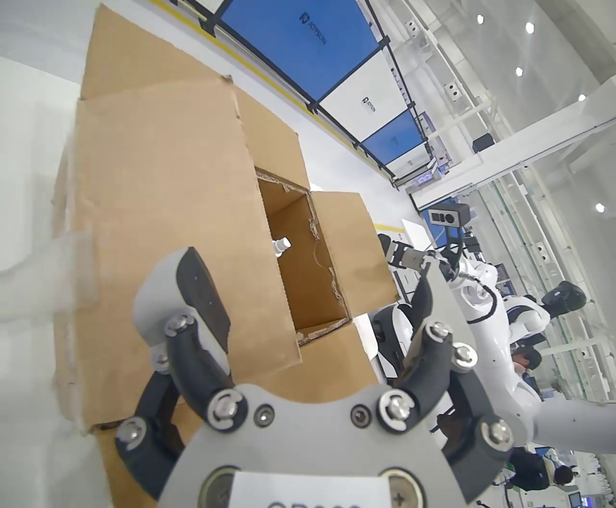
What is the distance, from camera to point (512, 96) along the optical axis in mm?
4455

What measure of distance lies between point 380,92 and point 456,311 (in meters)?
3.393

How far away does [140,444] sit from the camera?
6.0 centimetres

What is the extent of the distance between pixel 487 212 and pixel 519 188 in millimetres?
875

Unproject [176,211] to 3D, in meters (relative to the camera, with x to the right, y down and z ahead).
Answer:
(-0.101, -0.031, 0.166)

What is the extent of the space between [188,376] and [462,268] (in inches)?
19.65

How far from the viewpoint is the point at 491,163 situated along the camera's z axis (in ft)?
13.293

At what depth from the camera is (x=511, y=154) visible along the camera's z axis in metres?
3.784

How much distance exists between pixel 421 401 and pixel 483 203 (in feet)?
23.780

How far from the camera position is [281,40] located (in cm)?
191.6

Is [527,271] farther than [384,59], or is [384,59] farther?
[527,271]

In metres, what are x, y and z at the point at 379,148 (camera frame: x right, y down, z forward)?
(1.098, -1.748, 3.773)

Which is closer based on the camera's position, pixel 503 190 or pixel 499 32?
pixel 499 32

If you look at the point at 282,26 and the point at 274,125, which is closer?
the point at 274,125

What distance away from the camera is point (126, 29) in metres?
0.201

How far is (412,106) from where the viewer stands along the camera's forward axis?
3050 millimetres

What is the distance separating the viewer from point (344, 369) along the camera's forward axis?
28.7 cm

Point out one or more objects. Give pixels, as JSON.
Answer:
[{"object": "bottle", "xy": [281, 246]}]
